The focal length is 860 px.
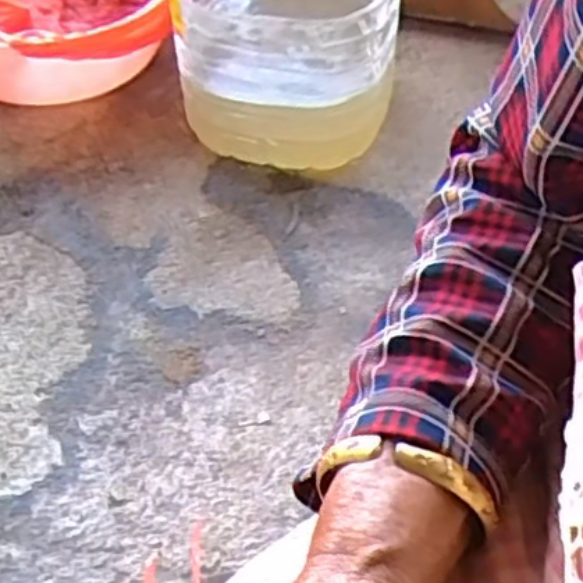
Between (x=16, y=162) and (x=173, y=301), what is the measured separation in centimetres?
29.6

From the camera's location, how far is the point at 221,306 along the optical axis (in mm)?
915

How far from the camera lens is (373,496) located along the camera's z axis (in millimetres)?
250

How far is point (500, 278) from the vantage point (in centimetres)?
31.2

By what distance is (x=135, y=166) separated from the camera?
3.503 ft

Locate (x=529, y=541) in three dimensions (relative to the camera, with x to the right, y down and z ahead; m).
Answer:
(0.084, 0.088, 0.291)

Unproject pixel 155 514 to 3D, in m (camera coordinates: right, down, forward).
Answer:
(-0.122, 0.199, 0.762)

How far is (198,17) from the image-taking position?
3.032ft

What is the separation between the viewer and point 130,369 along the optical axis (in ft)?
2.83

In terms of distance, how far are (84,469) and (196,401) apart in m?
0.12

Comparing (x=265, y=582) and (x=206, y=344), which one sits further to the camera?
(x=206, y=344)

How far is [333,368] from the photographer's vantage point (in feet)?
2.85

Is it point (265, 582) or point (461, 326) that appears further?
point (265, 582)

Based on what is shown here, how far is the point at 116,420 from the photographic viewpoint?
824 millimetres

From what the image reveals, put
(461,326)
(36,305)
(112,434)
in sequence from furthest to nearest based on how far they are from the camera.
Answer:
(36,305) > (112,434) > (461,326)

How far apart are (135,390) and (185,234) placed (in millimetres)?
205

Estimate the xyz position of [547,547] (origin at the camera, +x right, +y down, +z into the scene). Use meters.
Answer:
(0.089, 0.089, 0.287)

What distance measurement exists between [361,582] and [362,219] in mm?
784

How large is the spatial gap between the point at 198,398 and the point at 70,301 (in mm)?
183

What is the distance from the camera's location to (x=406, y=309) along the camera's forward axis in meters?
0.32

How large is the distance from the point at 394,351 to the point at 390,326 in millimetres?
16

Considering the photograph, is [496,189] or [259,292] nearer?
[496,189]

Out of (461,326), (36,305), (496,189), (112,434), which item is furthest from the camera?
(36,305)
